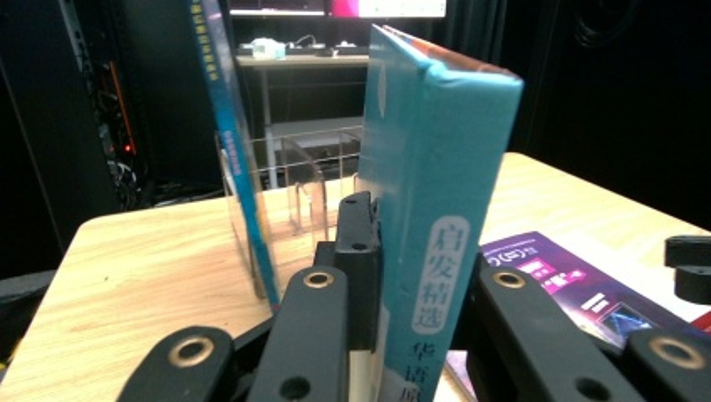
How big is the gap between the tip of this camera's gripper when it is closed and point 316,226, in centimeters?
28.6

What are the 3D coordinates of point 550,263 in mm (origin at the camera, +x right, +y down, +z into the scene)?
(193, 62, 357)

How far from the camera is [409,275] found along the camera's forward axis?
6.1 centimetres

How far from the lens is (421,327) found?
2.61 inches

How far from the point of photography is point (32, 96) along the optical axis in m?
1.16

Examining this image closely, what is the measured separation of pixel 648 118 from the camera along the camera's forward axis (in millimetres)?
1267

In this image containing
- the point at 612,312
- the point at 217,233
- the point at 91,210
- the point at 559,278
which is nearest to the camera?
the point at 612,312

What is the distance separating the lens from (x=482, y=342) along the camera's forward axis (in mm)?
74

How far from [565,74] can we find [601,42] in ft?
0.59

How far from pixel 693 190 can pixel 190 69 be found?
6.440 ft

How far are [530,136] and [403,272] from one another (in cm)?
176.3

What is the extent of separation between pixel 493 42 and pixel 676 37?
1516 mm

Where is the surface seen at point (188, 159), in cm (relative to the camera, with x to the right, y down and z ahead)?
(-85.3, -21.4, 185.2)

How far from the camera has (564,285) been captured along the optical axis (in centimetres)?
32.8

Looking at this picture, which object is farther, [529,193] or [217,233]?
[529,193]

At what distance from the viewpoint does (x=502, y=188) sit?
623mm

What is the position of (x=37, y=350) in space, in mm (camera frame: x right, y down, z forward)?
(-275, 129, 313)

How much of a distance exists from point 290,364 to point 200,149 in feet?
6.30

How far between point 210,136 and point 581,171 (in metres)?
1.68

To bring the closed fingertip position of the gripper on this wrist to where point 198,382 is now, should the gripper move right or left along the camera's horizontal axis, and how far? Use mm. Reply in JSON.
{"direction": "left", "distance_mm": 32}

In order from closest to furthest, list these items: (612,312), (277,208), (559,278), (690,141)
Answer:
(612,312) → (559,278) → (277,208) → (690,141)

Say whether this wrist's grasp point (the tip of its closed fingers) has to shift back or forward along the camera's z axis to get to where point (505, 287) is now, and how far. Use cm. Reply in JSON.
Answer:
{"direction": "back", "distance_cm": 4.1}

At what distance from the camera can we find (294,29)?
5.974ft

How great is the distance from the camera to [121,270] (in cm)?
41.1

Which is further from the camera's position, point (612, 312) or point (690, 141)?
point (690, 141)

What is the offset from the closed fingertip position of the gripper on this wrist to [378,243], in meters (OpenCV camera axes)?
(-0.006, 0.003, -0.031)

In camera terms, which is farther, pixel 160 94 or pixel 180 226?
pixel 160 94
